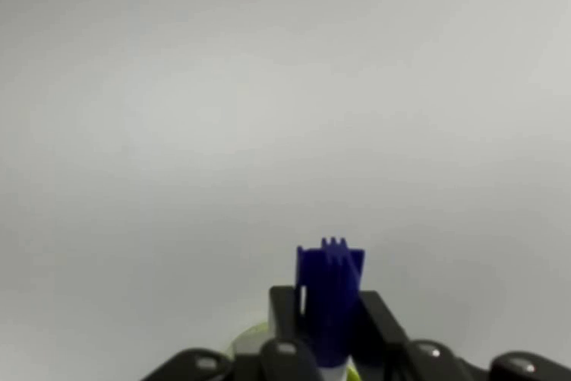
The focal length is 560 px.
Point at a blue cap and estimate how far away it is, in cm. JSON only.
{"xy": [327, 264], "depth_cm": 15.8}
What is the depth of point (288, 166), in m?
0.37
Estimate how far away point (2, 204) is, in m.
0.37
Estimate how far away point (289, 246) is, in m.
0.37
